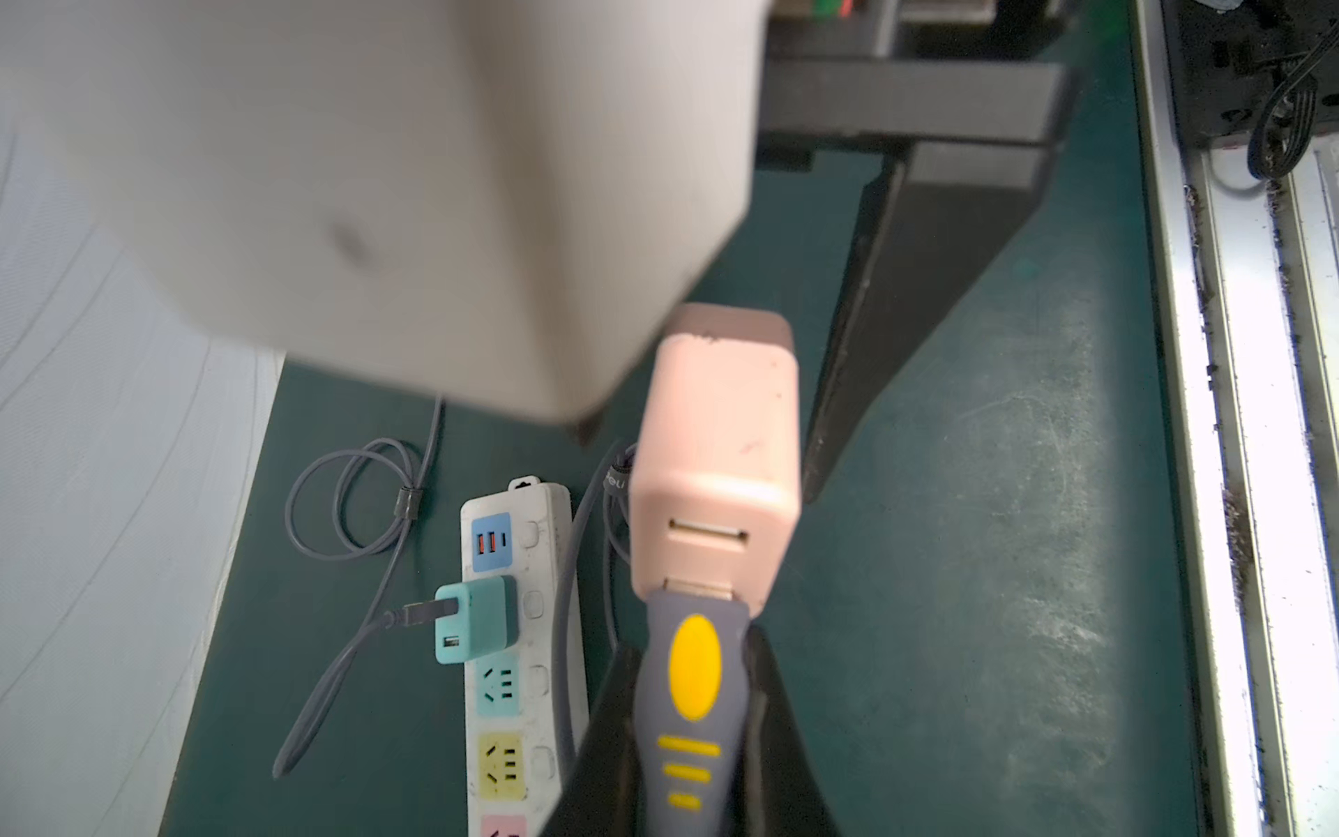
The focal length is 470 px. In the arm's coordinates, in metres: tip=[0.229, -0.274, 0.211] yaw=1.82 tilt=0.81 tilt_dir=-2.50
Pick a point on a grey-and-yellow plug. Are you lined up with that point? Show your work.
Grey-and-yellow plug: pixel (693, 725)
Going straight down, the gripper lands at: (662, 669)
Offset right in the image ≈ 0.016 m
Offset up in the image ≈ 0.001 m
Image right, in the arm's axes = (cos(yaw), sin(yaw)) = (cos(1.82), sin(1.82)) = (-0.247, 0.969)
Image up, in the arm's axes = (-sin(yaw), cos(yaw)) = (-0.969, -0.247)
Move = offset right · image right + offset up · image up = 0.016 · (-0.247, 0.969) + 0.001 · (-0.969, -0.247) = (-0.005, 0.015) m
Target = tip + move = (0.229, -0.274) + (-0.005, 0.015) = (0.224, -0.259) m
Distance to move = √((-0.005)² + 0.015²) = 0.016 m
Lined up (within 0.02 m)? 0.016 < 0.02, so yes
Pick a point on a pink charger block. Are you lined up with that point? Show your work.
Pink charger block: pixel (715, 449)
Going straight down, the gripper lands at: (662, 669)
Offset right in the image ≈ 0.021 m
Offset up in the image ≈ 0.035 m
Image right, in the arm's axes = (cos(yaw), sin(yaw)) = (cos(1.82), sin(1.82)) = (-0.247, 0.969)
Image up, in the arm's axes = (-sin(yaw), cos(yaw)) = (-0.969, -0.247)
Move = offset right · image right + offset up · image up = 0.021 · (-0.247, 0.969) + 0.035 · (-0.969, -0.247) = (-0.039, 0.012) m
Target = tip + move = (0.229, -0.274) + (-0.039, 0.012) = (0.190, -0.262) m
Distance to move = √((-0.039)² + 0.012²) = 0.041 m
Lined up (within 0.02 m)? 0.041 ≥ 0.02, so no
